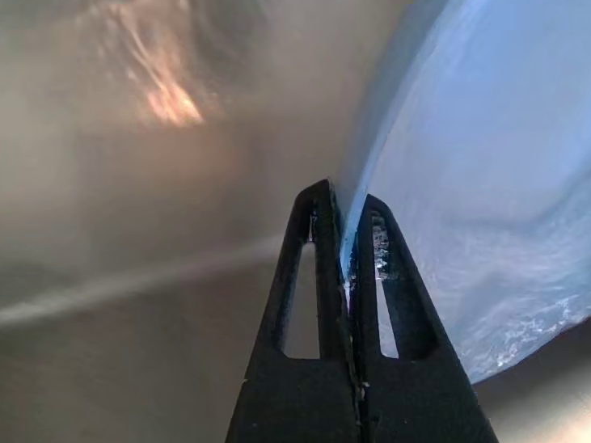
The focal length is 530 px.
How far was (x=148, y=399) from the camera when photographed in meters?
0.321

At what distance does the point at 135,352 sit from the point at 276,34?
0.231 meters

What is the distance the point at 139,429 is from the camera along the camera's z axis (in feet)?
1.008

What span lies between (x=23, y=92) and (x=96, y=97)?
4.0cm

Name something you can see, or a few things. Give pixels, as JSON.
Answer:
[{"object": "plate", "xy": [542, 129]}]

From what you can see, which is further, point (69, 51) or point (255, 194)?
point (255, 194)

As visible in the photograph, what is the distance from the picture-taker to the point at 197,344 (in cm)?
35.0

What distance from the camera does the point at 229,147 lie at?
1.211 feet

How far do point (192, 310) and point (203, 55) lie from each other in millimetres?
172

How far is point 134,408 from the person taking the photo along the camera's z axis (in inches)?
12.43

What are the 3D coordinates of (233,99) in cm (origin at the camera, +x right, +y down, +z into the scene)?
(-4.3, -8.3, 35.6)

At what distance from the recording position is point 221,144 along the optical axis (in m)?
0.366

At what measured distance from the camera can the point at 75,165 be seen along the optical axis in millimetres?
327

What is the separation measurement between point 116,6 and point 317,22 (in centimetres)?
13.4

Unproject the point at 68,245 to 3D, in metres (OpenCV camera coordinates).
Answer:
(-0.152, 0.016, 0.346)

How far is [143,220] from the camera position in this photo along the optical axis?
362 mm

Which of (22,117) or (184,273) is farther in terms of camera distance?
(184,273)
